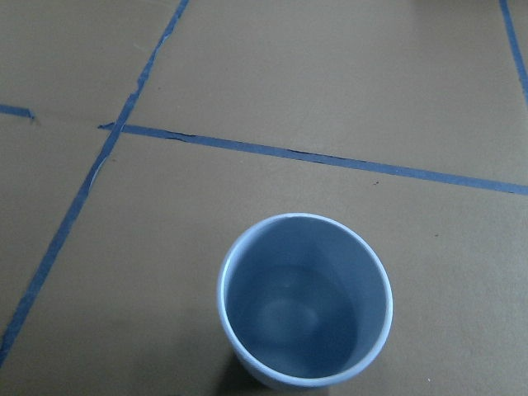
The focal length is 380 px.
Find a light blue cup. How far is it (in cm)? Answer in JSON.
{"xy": [305, 296], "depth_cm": 25.2}
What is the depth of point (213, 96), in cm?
38.3
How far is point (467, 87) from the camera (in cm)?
40.2
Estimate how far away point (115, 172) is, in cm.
32.8
